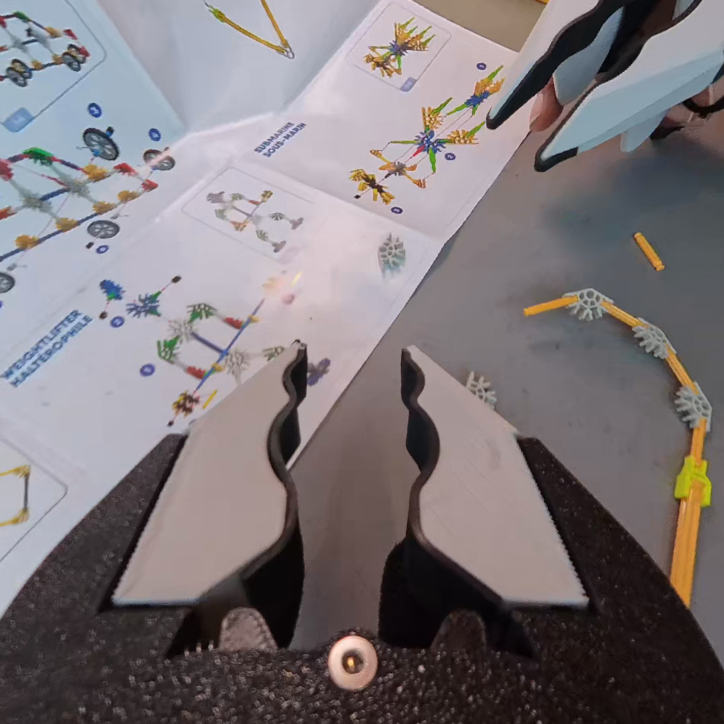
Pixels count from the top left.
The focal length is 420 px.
Q1. Say the depth of pixel (486,621).
A1. 2.4 inches

Q2. How long would a straight line from pixel (127,583) to pixel (426,470) be?
A2. 2.4 inches

Q3. Measure the straight-line distance from pixel (37,39) to pixel (281,244).
A3. 5.9 inches

